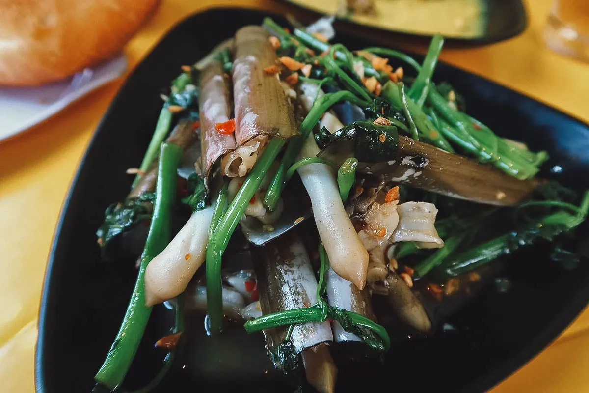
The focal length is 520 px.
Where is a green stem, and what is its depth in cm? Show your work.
Location: (229, 228)
Opposite edges: (209, 327), (275, 138)
Size in the image = sqrt((275 - 209)**2 + (327 - 138)**2) = 200 px
True size ~ 7.5 cm
Depth = focal length * true size / size in the image = 520 * 7.5 / 200 = 19.5 cm
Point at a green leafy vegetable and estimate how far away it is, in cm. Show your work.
Location: (360, 142)
Opposite edges: (318, 143), (398, 141)
Size in the image = sqrt((398 - 318)**2 + (143 - 141)**2) = 80 px
True size ~ 3.0 cm
Depth = focal length * true size / size in the image = 520 * 3.0 / 80 = 19.5 cm
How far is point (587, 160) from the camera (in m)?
0.265
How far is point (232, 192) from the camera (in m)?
0.200
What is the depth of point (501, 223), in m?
0.263
